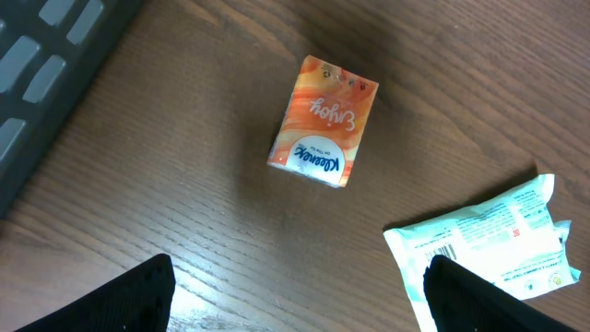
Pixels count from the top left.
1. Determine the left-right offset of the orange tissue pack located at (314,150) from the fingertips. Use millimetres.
right by 12
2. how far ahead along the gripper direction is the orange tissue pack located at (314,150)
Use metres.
0.104
